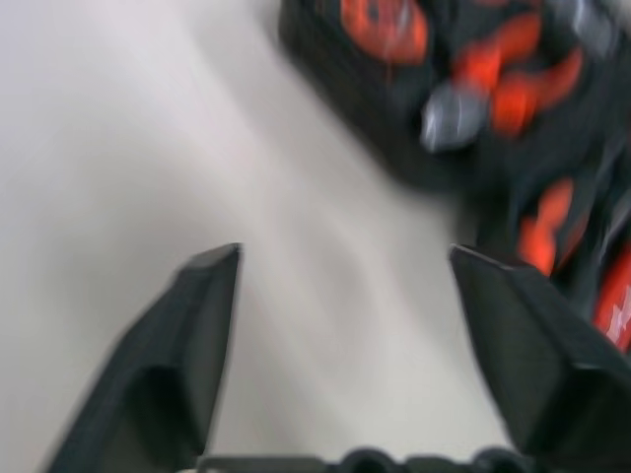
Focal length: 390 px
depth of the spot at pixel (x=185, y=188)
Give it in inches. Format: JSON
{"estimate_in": 5.5}
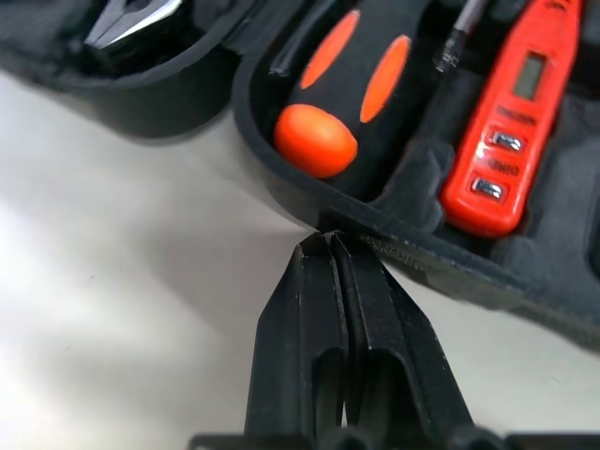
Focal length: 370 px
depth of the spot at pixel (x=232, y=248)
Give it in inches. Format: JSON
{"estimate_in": 4.2}
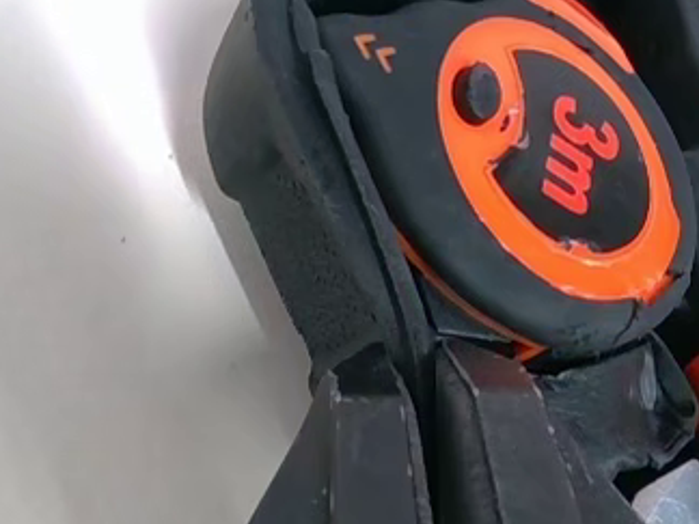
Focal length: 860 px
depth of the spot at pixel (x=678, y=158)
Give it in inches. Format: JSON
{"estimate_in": 5.1}
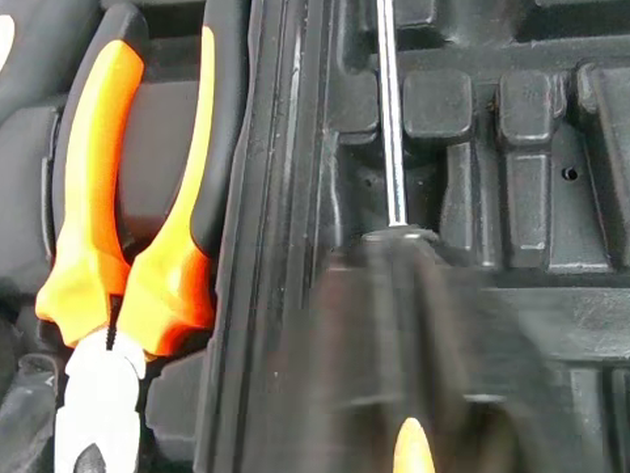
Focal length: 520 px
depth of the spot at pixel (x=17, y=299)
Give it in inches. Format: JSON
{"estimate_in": 5.5}
